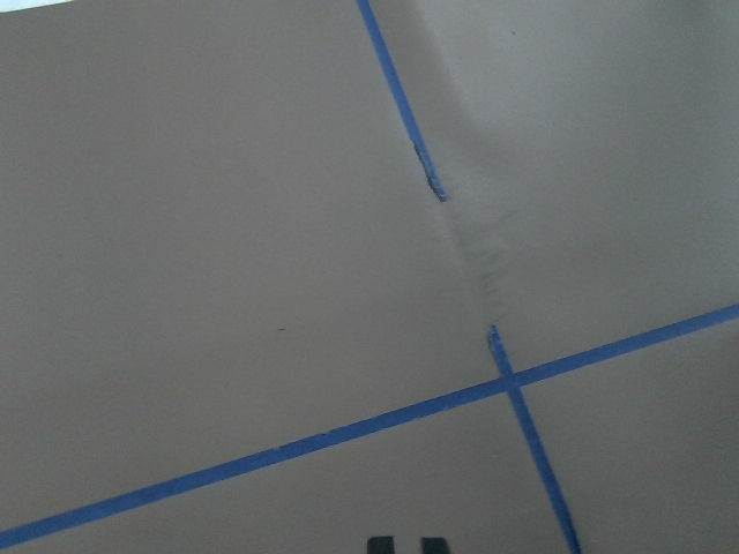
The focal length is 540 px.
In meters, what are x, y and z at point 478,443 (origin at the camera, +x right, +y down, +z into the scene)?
(0.074, 0.111, 0.365)

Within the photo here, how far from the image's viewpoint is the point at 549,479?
361mm

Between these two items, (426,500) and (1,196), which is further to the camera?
(1,196)

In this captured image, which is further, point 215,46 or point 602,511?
point 215,46

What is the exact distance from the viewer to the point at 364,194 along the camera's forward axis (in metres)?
0.416

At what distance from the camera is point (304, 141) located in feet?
1.399

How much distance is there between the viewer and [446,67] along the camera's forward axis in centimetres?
45.9

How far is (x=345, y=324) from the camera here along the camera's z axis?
384 mm

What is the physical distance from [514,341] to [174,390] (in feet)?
0.785

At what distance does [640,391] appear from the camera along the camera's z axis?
38.4 cm

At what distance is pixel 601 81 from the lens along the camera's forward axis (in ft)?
1.536

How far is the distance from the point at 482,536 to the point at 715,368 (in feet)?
0.697

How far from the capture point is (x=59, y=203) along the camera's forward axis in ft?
1.295

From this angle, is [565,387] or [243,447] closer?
[243,447]

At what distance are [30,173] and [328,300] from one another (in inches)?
9.57

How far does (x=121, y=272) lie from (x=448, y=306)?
0.236 meters

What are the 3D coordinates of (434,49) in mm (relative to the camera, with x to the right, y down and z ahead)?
(56, -200, 464)

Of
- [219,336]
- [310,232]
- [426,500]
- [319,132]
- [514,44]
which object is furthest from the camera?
[514,44]

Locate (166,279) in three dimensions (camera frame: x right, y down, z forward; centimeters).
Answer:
(-14.5, 0.0, 38.4)

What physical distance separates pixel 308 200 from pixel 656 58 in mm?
341

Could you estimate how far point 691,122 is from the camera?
0.462m

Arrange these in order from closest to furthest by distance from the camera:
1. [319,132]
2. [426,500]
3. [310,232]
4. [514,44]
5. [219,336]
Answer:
[426,500], [219,336], [310,232], [319,132], [514,44]

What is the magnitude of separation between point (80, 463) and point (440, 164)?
33.2 centimetres
